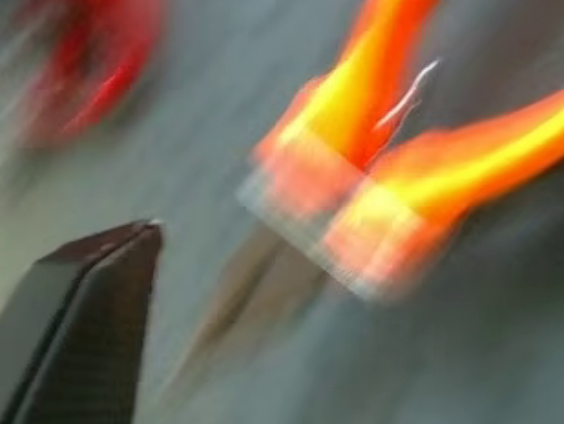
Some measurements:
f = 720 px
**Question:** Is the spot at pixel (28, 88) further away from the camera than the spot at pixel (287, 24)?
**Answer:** Yes.

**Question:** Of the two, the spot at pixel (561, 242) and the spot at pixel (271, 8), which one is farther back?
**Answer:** The spot at pixel (271, 8).

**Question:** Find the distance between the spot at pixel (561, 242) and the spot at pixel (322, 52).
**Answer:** Roughly 75 mm.

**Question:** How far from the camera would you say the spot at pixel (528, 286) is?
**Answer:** Roughly 146 mm.

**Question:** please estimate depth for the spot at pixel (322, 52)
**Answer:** Roughly 177 mm.

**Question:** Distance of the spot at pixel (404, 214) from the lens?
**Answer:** Roughly 135 mm.

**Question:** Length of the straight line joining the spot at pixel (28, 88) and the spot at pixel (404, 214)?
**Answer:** Roughly 193 mm.

